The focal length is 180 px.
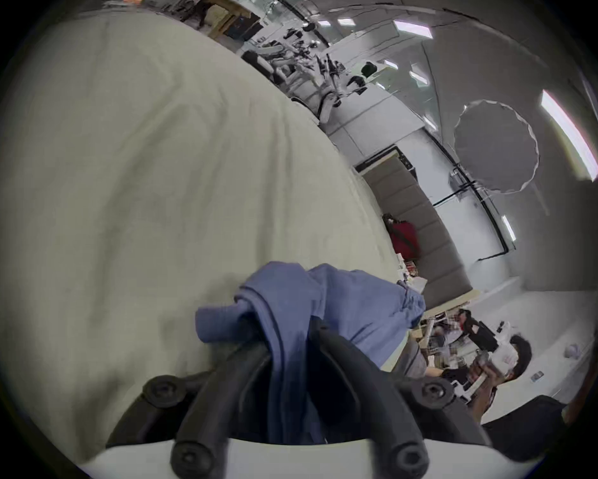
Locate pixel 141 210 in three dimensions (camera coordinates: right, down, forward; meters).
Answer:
(-0.090, -0.016, 0.077)

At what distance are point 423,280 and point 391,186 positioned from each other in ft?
2.273

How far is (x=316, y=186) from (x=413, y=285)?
81.9 centimetres

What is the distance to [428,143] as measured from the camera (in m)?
5.574

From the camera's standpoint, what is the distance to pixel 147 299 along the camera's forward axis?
0.064 metres

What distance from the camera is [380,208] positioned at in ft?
3.879

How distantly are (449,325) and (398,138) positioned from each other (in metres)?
3.609

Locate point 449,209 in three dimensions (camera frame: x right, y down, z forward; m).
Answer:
(5.478, -1.078, 5.047)

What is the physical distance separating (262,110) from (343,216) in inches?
11.27

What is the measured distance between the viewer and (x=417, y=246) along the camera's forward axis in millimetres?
883

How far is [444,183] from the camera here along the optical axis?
5096 mm

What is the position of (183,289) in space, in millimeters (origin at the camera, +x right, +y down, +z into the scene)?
(-62, 27, 82)

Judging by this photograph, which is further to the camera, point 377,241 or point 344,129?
point 344,129

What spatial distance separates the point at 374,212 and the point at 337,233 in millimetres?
677

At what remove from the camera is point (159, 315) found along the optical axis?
0.214 ft

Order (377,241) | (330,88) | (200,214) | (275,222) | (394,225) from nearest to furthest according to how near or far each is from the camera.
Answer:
(200,214)
(275,222)
(377,241)
(394,225)
(330,88)

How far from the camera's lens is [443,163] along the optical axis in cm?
514.9

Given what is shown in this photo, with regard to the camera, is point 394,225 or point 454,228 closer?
point 394,225

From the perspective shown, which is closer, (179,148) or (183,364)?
(183,364)

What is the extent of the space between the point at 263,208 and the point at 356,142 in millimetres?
3273

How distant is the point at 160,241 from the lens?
0.082 metres

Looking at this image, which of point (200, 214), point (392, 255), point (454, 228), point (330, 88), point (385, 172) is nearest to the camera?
point (200, 214)

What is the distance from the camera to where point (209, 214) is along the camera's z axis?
117mm
